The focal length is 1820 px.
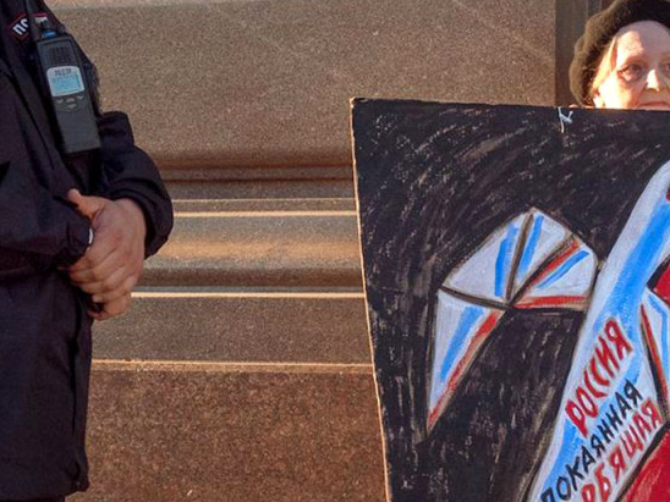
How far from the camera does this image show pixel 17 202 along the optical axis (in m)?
2.83

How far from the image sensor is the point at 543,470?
141 inches

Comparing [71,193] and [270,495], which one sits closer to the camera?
[71,193]

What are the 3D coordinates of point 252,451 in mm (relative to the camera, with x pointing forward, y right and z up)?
(4199, -191, -465)

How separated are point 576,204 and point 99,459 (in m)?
1.37

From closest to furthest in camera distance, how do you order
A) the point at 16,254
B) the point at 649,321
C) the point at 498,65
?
the point at 16,254 < the point at 649,321 < the point at 498,65

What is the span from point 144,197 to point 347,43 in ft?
4.50

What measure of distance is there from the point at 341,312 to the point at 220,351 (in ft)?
1.03

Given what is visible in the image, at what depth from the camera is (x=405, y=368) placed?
358cm

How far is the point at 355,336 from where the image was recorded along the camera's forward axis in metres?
4.27

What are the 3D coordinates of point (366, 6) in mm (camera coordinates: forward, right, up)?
(4404, 75, 588)

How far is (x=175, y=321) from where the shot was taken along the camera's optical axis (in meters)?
4.39

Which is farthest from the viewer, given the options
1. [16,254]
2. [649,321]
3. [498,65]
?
[498,65]

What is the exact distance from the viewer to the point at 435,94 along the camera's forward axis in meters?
4.38

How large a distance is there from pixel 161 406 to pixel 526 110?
1.18m

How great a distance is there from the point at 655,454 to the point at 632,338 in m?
0.23

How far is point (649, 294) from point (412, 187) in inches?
20.5

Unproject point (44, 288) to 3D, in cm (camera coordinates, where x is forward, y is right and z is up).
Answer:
(293, -47, -6)

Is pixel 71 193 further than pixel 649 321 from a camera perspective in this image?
No

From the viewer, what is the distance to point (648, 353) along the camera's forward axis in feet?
11.9

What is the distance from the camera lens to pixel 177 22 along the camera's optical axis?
4.56 m

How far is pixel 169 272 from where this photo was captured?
4.44 m

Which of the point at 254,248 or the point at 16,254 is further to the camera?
the point at 254,248
